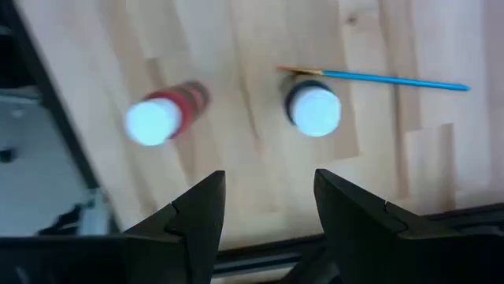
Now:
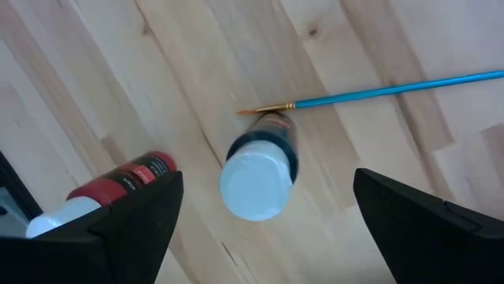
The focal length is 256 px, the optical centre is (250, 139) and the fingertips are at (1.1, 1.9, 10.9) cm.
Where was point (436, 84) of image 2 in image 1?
[422, 84]
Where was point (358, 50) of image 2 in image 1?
[379, 43]
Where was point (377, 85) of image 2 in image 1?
[384, 73]
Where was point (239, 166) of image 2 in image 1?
[311, 99]
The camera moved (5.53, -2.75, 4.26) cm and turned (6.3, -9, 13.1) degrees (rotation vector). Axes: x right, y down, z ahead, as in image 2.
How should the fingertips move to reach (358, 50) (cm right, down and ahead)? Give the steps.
In image 1: (379, 43)
Lens distortion: small
Without the rotation = (379, 43) rotated by (-6.3, 9, -13.1) degrees = (403, 35)
Parallax in x = 403 − 358 = 45 px
Pixels from centre = 403 − 250 = 153 px
Depth = (focal length × move right − pixels from centre × move ahead) ÷ parallax = (256 × 5.53 − 153 × 4.26) ÷ 45 = (1415.68 − 651.78) ÷ 45 = 763.9 ÷ 45 = 17.0 cm
Right of the camera = (x − centre x) × depth ÷ focal length = (358 − 250) × 17.0 ÷ 256 = 7.2 cm
Down from the camera = (y − centre y) × depth ÷ focal length = (50 − 139) × 17.0 ÷ 256 = -5.9 cm
Offset = (right, down, depth) − fingertips = (7.2, -5.9, 17.0) − (1.1, 1.9, 10.9) = (6.1, -7.8, 6.1) cm
Between the fingers? no
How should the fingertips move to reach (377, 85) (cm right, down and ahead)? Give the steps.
In image 1: (384, 73)
Lens distortion: small
Without the rotation = (384, 73) rotated by (-6.3, 9, -13.1) degrees = (417, 62)
Parallax in x = 417 − 377 = 40 px
Pixels from centre = 417 − 250 = 167 px
Depth = (focal length × move right − pixels from centre × move ahead) ÷ parallax = (256 × 5.53 − 167 × 4.26) ÷ 40 = (1415.68 − 711.42) ÷ 40 = 704.26 ÷ 40 = 17.6 cm
Right of the camera = (x − centre x) × depth ÷ focal length = (377 − 250) × 17.6 ÷ 256 = 8.7 cm
Down from the camera = (y − centre y) × depth ÷ focal length = (85 − 139) × 17.6 ÷ 256 = -3.7 cm
Offset = (right, down, depth) − fingertips = (8.7, -3.7, 17.6) − (1.1, 1.9, 10.9) = (7.6, -5.6, 6.7) cm
Between the fingers? no
